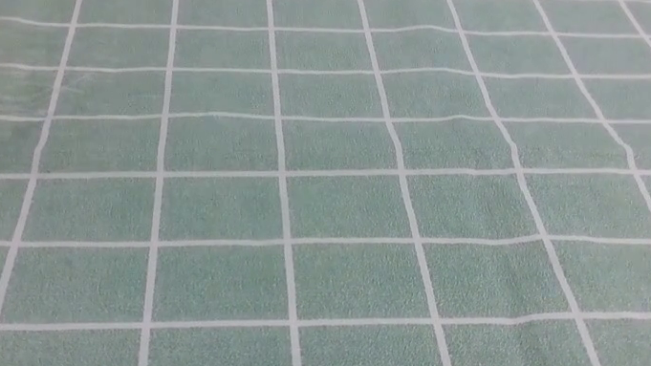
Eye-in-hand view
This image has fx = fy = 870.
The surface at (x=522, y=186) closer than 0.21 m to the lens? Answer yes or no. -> no
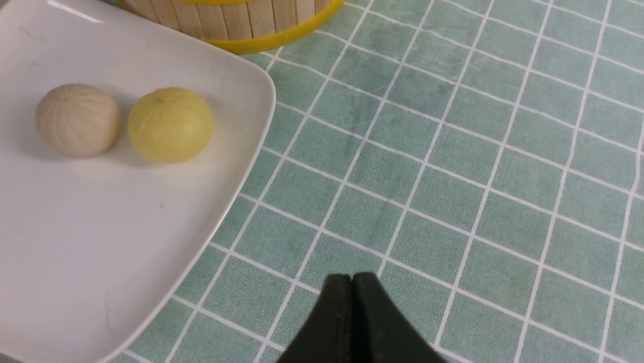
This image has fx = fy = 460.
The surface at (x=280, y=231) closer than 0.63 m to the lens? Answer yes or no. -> yes
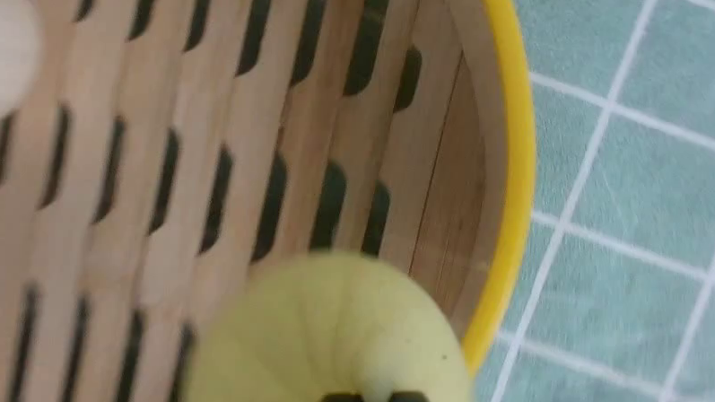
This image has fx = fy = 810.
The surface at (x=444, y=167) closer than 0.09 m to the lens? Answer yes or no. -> no
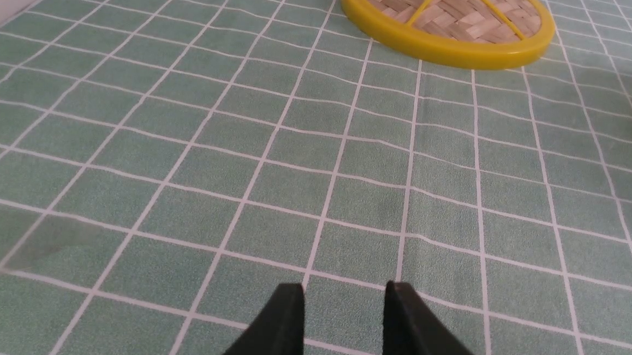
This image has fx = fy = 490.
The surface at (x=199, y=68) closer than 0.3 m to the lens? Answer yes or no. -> no
